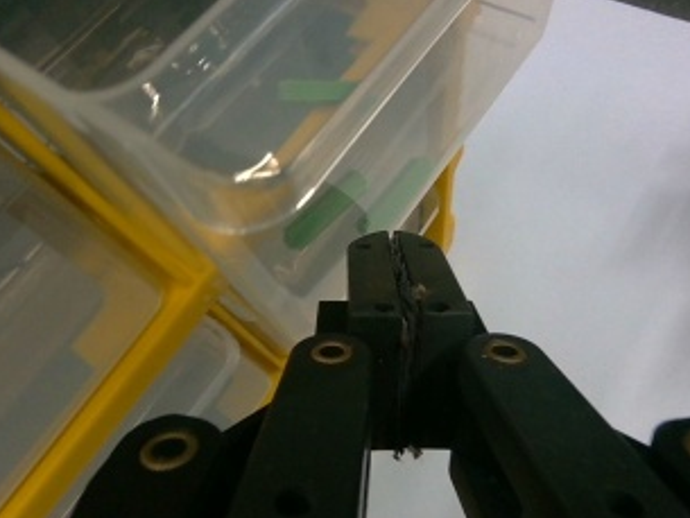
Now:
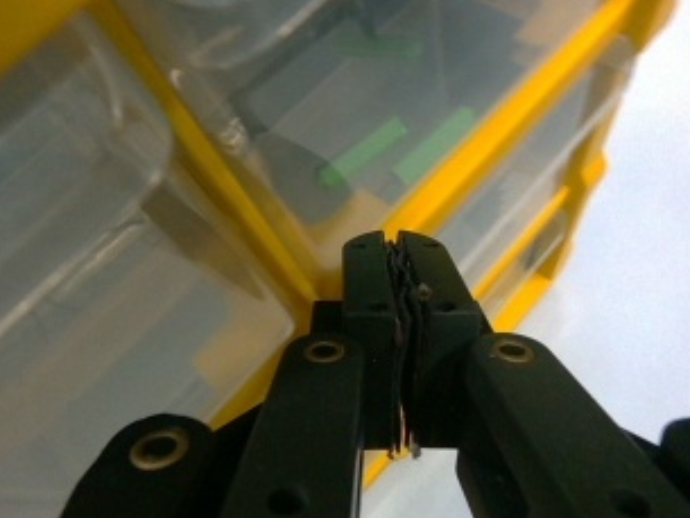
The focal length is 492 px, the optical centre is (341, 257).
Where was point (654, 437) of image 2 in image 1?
hidden
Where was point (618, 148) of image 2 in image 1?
[493, 129]
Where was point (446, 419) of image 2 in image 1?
on the gripper
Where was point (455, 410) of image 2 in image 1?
on the gripper
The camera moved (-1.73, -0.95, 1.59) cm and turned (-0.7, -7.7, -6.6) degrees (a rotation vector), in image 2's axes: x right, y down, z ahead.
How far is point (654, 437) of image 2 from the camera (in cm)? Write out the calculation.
In image 1: hidden, so can't triangulate
Estimated depth ≈ 27.0 cm
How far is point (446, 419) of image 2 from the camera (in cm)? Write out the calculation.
In image 1: it moves with the camera, so can't triangulate
Estimated depth ≈ 8.4 cm
